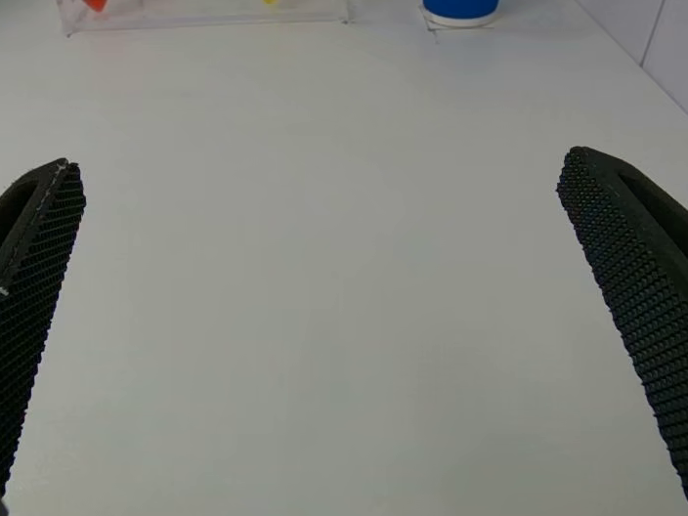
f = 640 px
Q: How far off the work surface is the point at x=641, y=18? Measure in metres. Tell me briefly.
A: Its height is 0.026 metres.
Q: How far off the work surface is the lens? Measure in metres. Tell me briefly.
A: The camera is at 0.215 metres.
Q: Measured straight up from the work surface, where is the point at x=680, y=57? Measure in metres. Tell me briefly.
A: It's 0.024 metres up.
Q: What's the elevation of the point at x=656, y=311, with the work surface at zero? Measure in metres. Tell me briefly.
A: It's 0.142 metres up.
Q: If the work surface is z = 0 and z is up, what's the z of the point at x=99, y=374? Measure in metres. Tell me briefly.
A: Its height is 0.000 metres.
